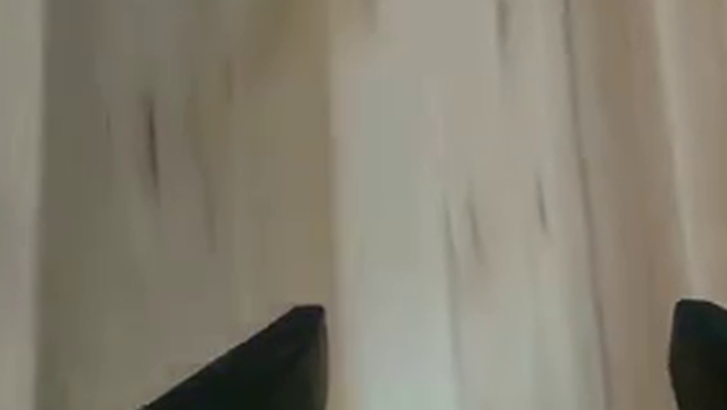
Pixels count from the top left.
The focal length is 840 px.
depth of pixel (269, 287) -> Around 337 millimeters.
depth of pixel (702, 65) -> Around 304 millimeters.
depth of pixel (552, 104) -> Around 318 millimeters.
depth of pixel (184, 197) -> Around 355 millimeters.
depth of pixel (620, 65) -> Around 313 millimeters.
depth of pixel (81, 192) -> Around 370 millimeters.
